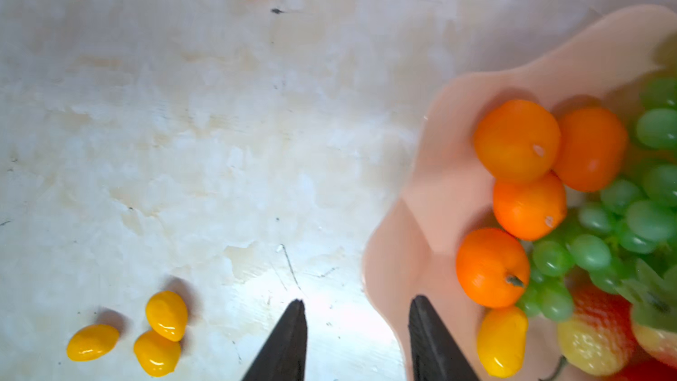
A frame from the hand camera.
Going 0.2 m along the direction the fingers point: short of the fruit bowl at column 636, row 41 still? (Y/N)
N
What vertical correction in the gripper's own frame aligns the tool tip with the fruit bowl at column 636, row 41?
0.063 m up
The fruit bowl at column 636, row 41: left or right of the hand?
right
